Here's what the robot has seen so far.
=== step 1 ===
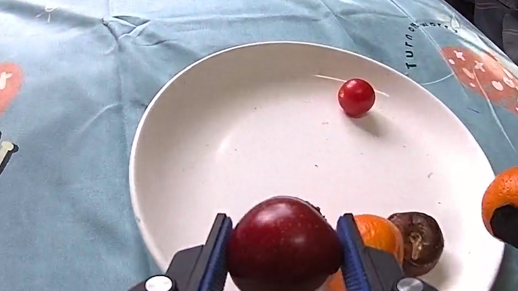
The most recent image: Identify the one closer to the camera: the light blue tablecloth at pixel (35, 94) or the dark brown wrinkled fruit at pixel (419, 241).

The dark brown wrinkled fruit.

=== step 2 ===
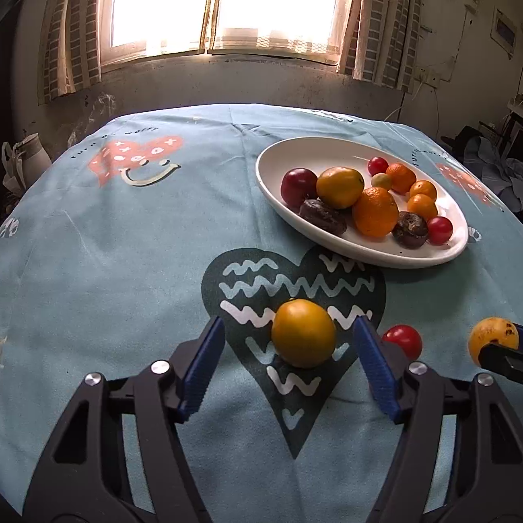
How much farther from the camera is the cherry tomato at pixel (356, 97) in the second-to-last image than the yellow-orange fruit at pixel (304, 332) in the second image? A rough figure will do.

14 centimeters.

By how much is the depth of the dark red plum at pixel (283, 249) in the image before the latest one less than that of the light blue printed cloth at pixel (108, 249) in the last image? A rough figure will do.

7 centimeters.

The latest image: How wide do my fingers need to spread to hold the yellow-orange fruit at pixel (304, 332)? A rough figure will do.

Roughly 4 centimeters.

